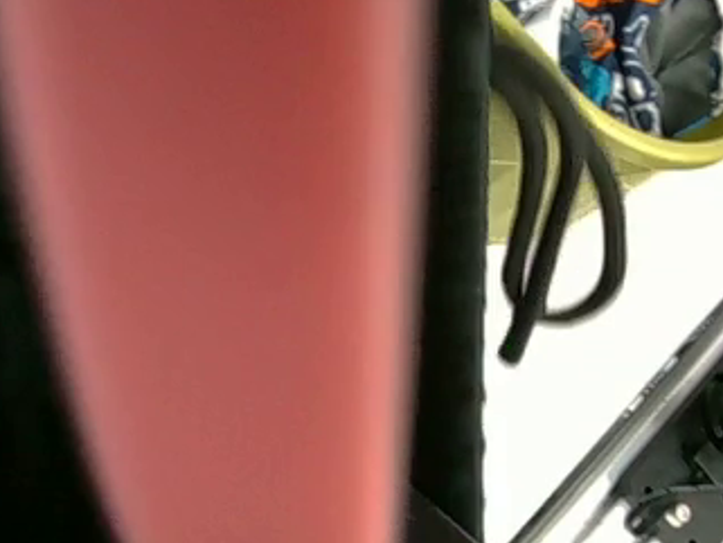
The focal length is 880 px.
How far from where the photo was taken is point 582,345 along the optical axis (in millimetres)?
538

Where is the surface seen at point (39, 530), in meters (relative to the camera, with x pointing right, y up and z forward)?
(-0.140, -0.112, 0.369)

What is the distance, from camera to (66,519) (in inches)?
14.74

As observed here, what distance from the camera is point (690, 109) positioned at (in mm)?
471

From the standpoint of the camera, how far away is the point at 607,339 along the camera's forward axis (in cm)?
54.7

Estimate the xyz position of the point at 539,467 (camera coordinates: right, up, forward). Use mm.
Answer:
(101, -112, 500)

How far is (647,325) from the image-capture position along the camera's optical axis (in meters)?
0.56

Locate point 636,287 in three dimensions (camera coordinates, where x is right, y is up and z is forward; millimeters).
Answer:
(176, -11, 570)

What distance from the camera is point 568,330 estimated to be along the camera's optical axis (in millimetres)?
540

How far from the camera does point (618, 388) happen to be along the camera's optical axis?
0.54 metres

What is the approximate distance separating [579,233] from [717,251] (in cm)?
11.2

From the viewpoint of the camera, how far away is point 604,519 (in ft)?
1.64

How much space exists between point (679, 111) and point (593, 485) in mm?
213

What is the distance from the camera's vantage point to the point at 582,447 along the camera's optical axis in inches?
20.26
